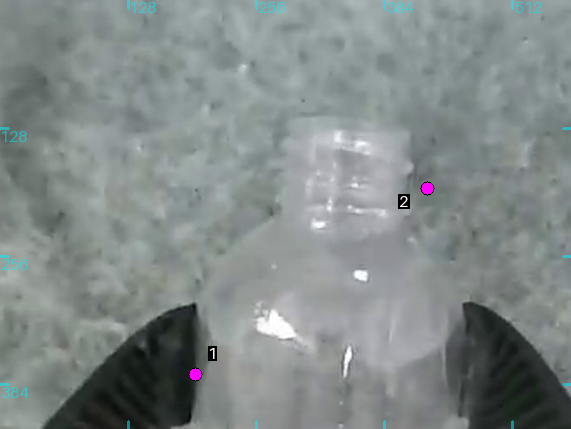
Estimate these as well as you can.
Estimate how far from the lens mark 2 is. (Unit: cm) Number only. 12.0
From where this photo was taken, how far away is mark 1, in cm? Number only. 11.9
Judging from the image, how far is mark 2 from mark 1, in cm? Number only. 4.7
